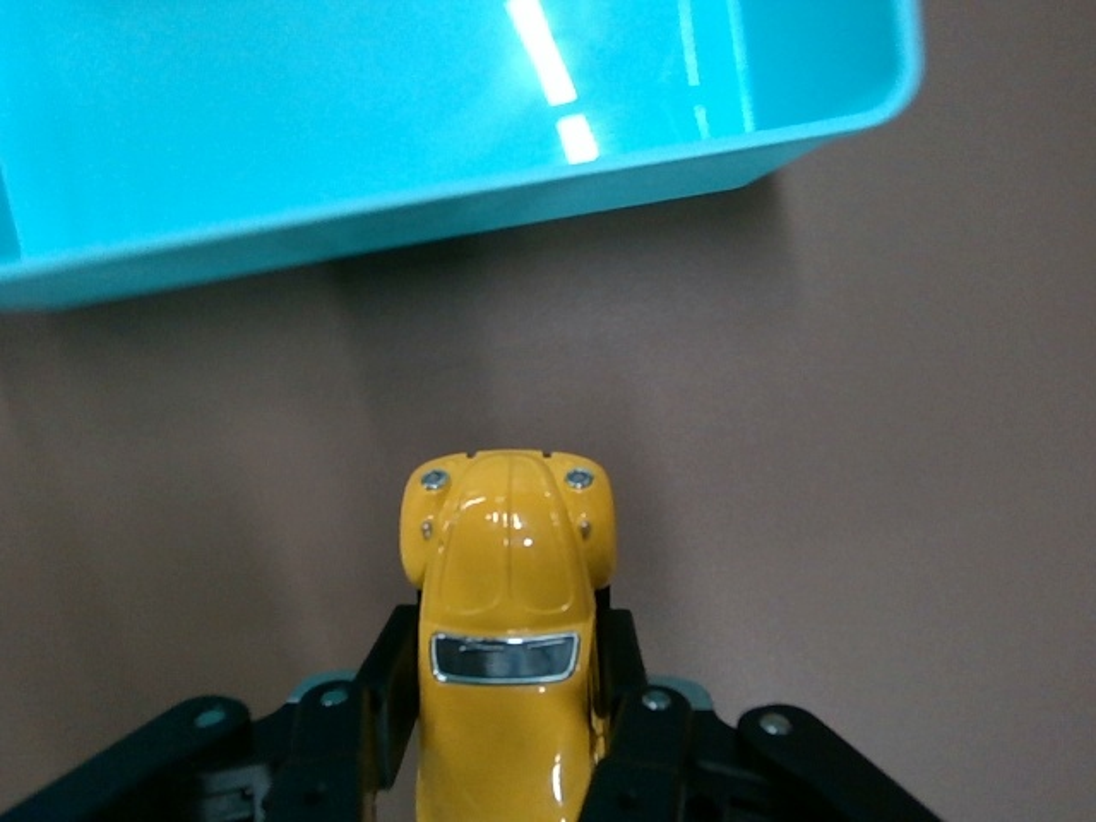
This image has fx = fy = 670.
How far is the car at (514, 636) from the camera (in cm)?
13.9
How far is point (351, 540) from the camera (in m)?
0.284
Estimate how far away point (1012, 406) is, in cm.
27.5
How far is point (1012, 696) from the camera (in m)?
0.288
